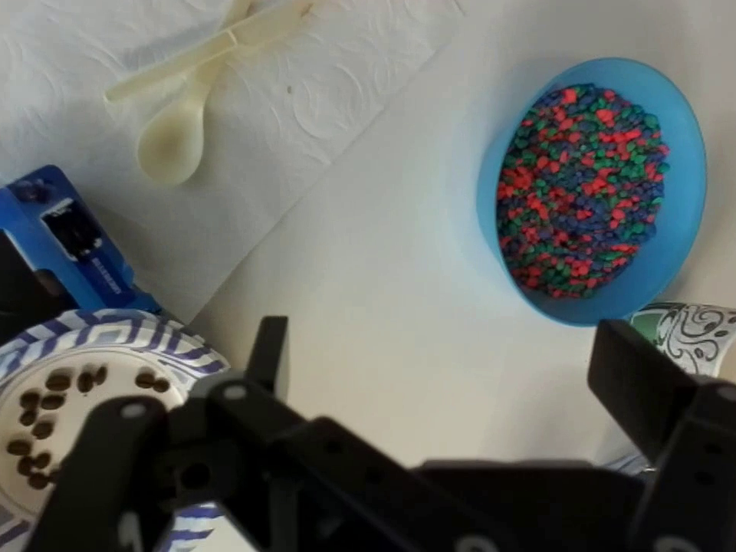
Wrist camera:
Operator: How far would I have to move to get from the surface at (312, 284) to the white table at (421, 369) in a straight line?
A. 4.4 inches
B. 2.5 inches
Robot: A
Operator: The white napkin at (268, 169) or the white table at (421, 369): which one is farther away from the camera?
A. the white table
B. the white napkin
Robot: A
Operator: Depth ordering question: the pale knife at (176, 65) in front of the surface at (516, 375) relative to the camera?
A. Yes
B. No
Robot: A
Operator: quick q: the surface at (380, 310) farther from cam than the spoon at (172, 146)?
A. No
B. Yes
Robot: B
Operator: How far off is the surface at (12, 123) from whoever took this picture?
A. 22.1 inches
B. 11.9 inches
Robot: B
Operator: Do you think the surface at (132, 251) or the surface at (333, 497) is closer to the camera?
A. the surface at (333, 497)
B. the surface at (132, 251)
Robot: A
Operator: Which is the far one, the surface at (558, 500) or the surface at (312, 284)?
A. the surface at (558, 500)
B. the surface at (312, 284)
Robot: B
Operator: Between the pale knife at (176, 65) and the white napkin at (268, 169), what's the distance?
A. 6.2 inches
B. 3.2 inches
C. 1.6 inches
Robot: B
